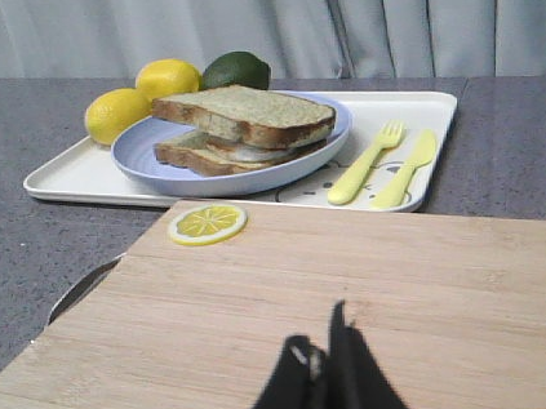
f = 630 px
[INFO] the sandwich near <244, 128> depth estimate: 53 cm
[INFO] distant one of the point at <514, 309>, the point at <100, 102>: the point at <100, 102>
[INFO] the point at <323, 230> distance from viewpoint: 46 cm
